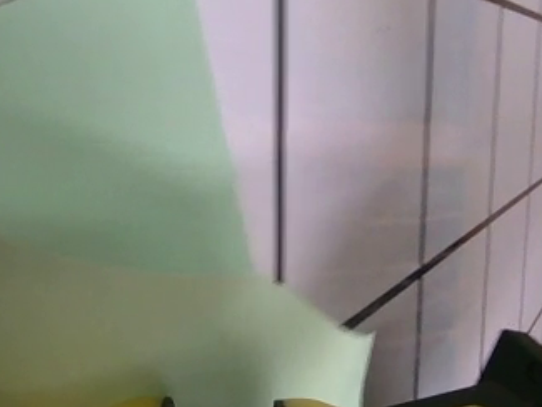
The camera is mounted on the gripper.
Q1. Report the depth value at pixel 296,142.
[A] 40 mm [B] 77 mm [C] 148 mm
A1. [C] 148 mm

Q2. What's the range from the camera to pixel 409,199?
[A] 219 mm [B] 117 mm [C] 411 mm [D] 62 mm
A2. [A] 219 mm

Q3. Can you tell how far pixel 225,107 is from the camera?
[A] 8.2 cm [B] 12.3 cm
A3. [B] 12.3 cm

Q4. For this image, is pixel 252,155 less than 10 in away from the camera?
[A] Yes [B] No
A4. [A] Yes

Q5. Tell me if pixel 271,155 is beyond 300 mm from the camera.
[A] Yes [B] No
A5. [B] No

